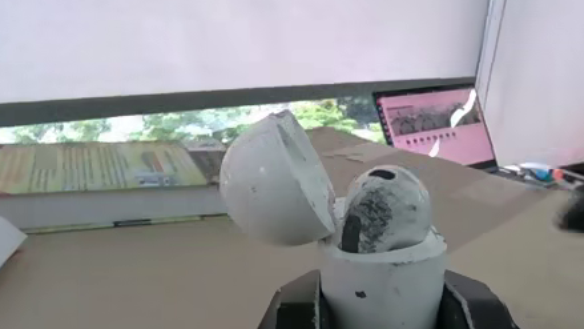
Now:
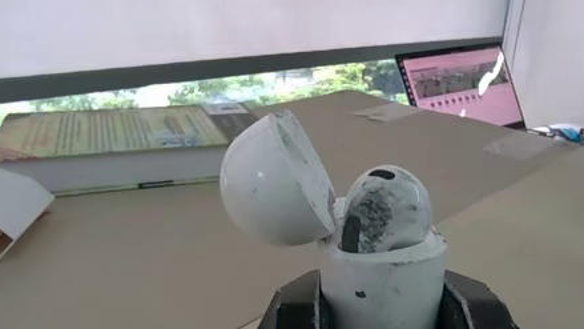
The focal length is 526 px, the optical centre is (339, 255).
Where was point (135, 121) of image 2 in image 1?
[112, 157]
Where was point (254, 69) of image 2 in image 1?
[233, 103]
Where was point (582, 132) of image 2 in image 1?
[550, 172]
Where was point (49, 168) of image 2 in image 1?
[22, 205]
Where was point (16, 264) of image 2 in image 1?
out of view
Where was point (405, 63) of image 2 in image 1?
[381, 100]
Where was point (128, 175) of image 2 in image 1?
[103, 213]
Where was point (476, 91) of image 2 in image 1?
[450, 128]
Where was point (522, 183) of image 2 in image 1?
[498, 228]
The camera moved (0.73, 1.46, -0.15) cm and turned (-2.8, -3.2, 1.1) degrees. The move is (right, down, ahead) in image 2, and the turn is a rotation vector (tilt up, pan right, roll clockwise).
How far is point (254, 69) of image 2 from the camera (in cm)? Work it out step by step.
Same point in image 1: (233, 103)
Lens distortion: small
Corrected for the turn = (233, 103) rotated by (2.8, 3.2, -1.1) degrees = (259, 78)
Parallax in y = 78 − 69 = 9 px, too small to triangulate
Estimated depth ≈ 83.3 cm
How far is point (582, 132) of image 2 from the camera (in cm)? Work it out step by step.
Same point in image 1: (550, 172)
Lens distortion: small
Corrected for the turn = (550, 172) rotated by (2.8, 3.2, -1.1) degrees = (585, 139)
Parallax in y = 139 − 132 = 7 px, too small to triangulate
Estimated depth ≈ 107.8 cm
